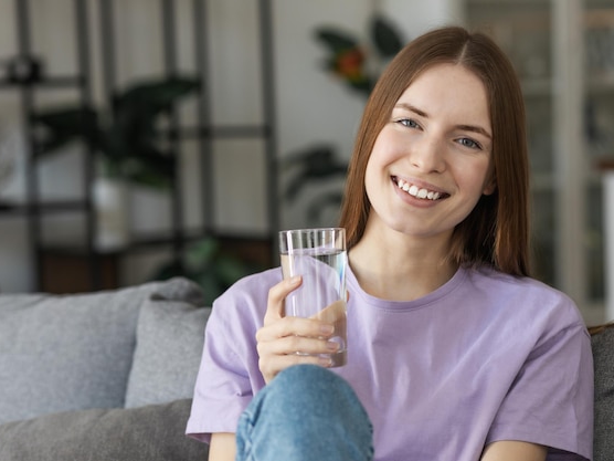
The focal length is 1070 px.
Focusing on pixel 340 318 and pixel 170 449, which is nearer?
pixel 340 318

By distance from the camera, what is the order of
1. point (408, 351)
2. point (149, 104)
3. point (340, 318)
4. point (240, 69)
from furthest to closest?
point (240, 69) → point (149, 104) → point (408, 351) → point (340, 318)

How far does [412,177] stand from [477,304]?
23 cm

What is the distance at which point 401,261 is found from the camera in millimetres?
1694

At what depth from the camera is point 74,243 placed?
15.3 ft

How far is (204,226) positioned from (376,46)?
129 cm

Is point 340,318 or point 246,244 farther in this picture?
point 246,244

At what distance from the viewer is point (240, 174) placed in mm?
5275

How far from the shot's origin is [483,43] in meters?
1.65

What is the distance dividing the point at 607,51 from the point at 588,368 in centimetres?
428

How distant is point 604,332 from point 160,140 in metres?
3.34

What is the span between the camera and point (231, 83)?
5.19 m

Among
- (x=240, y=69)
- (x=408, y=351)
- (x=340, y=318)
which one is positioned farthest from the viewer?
(x=240, y=69)

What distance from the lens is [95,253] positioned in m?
4.29

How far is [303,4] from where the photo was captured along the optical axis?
5.45 m

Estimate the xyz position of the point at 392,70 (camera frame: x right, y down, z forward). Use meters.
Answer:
(0.13, -0.25, 1.66)

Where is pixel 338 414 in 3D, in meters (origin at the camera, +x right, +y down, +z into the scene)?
(0.04, 0.22, 1.28)

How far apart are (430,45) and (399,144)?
0.16 m

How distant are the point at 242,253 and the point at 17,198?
1.07 meters

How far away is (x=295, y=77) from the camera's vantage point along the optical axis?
214 inches

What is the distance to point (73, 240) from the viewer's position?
4.69 metres

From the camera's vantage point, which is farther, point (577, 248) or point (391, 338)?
point (577, 248)

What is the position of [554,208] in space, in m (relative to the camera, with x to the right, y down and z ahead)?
(1.30, -0.12, 5.66)
